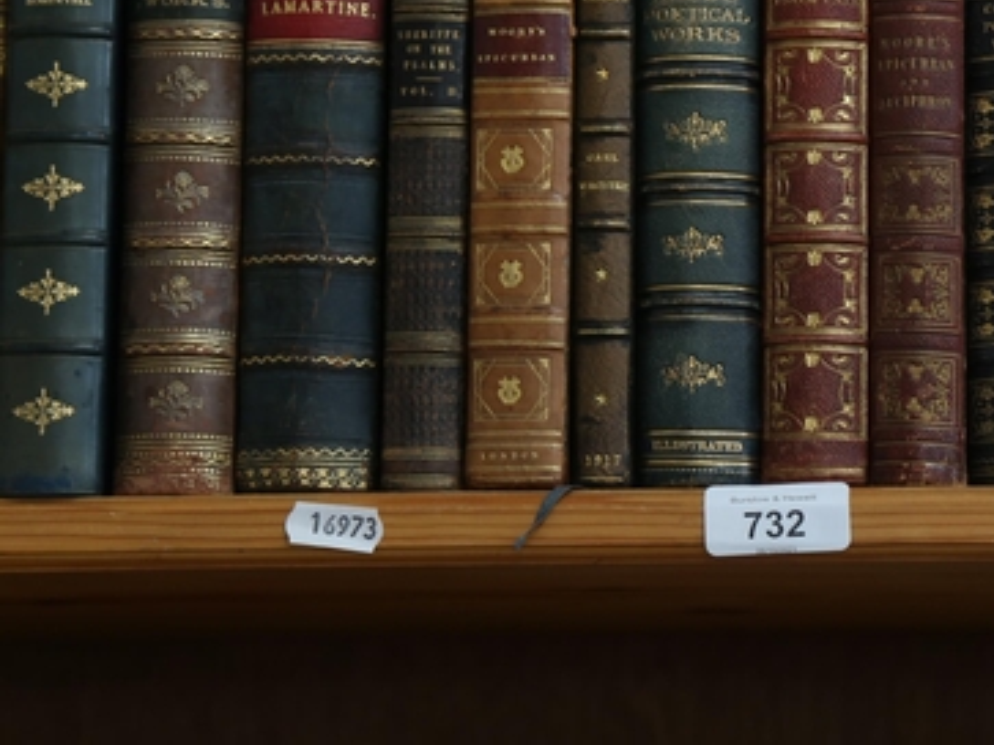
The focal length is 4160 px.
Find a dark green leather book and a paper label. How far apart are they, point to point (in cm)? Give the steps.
Dark green leather book: pixel (702, 149), depth ~ 111.3 cm
Paper label: pixel (776, 519), depth ~ 108.2 cm
Offset in the image plane ~ 9.7 cm
Depth offset = 111.3 - 108.2 = 3.1 cm
Total distance = sqrt(offset in the image plane**2 + depth offset**2) = sqrt(9.7**2 + 3.1**2) = 10.2 cm
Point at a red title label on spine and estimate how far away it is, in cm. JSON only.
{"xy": [316, 9], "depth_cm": 112.8}
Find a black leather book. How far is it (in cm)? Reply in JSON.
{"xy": [603, 162], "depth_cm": 111.7}
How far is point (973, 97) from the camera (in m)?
1.12
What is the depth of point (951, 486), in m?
1.10
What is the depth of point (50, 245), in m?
1.12
